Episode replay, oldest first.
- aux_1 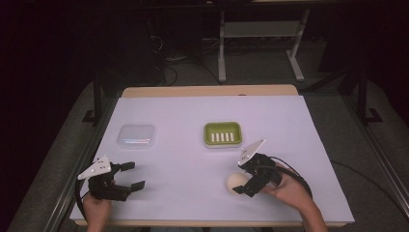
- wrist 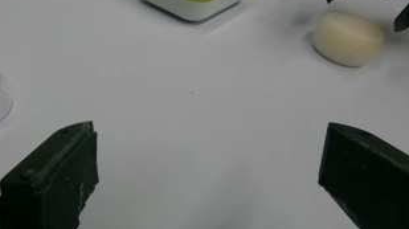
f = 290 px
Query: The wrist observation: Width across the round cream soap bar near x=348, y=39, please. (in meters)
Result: about 0.068 m
